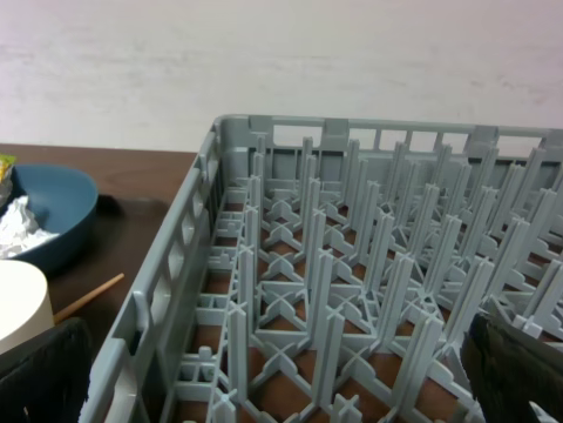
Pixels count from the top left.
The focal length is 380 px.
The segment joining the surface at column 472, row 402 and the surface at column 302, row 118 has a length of 33.5cm.
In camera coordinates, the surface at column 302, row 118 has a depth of 46.4cm.
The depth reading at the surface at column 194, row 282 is 30.5cm.
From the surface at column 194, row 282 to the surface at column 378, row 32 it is 41.6cm.
